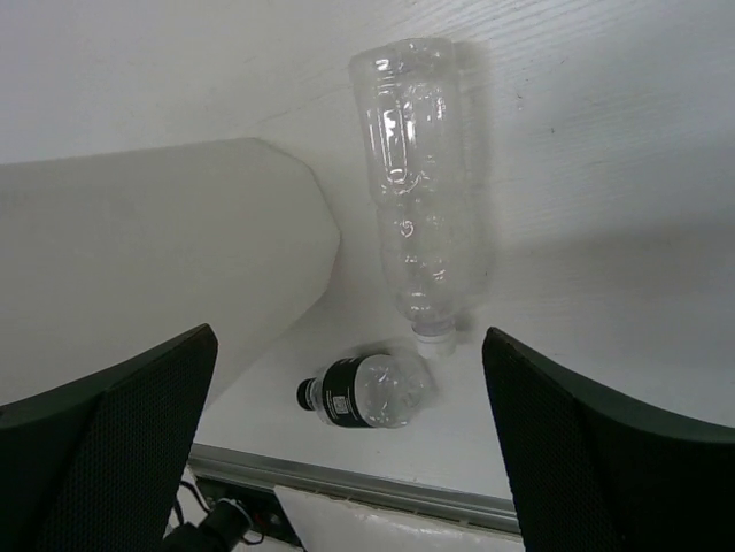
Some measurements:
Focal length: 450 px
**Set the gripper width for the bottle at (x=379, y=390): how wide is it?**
The estimated width of the bottle at (x=379, y=390) is 5.8 centimeters.

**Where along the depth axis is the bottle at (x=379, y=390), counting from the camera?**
The z-distance from the camera to the bottle at (x=379, y=390) is 36.5 centimeters.

